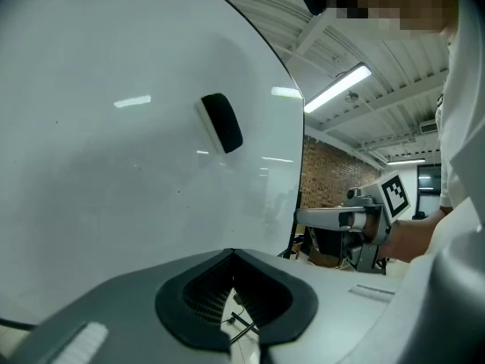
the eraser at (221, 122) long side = 4.6 inches
